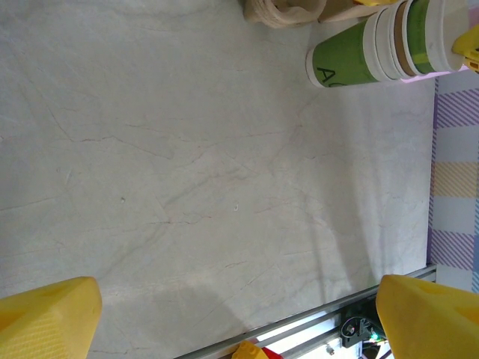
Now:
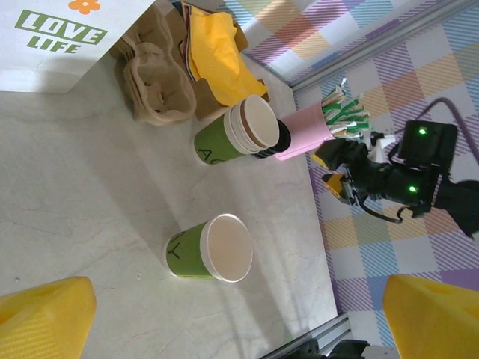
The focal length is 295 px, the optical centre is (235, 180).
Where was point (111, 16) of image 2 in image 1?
out of view
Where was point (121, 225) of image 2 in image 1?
[222, 150]
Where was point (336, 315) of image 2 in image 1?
[424, 266]
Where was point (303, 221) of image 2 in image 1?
[414, 161]
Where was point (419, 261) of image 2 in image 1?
out of view
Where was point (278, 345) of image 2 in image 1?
[360, 289]
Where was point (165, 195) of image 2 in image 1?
[271, 118]
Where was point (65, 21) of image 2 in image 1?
out of view
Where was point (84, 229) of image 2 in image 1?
[186, 151]
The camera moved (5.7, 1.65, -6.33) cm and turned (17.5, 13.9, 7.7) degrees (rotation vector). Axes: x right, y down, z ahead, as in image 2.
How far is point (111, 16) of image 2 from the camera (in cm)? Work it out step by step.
In image 1: out of view, so can't triangulate
Estimated depth ≈ 27.1 cm
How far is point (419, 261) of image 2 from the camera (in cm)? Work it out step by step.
In image 1: out of view, so can't triangulate
Estimated depth ≈ 73.9 cm
